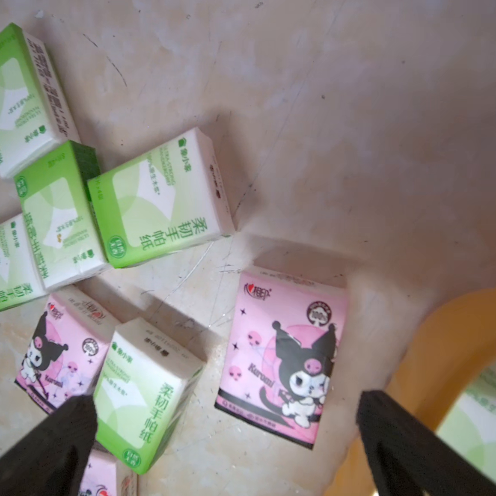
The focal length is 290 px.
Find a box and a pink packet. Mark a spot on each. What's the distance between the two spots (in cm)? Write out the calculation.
Box: at (159, 200), depth ≈ 15.3 cm
Pink packet: at (290, 313), depth ≈ 13.7 cm
Gap across the image ≈ 8.4 cm
Depth gap = 15.3 - 13.7 = 1.6 cm
Straight-line distance = √(gap across the image² + depth gap²) = √(8.4² + 1.6²) = 8.6 cm
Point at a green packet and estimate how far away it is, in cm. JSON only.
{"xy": [2, 282], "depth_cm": 19.8}
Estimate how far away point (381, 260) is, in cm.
14.7
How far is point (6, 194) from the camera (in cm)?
22.9
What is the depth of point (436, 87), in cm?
13.5
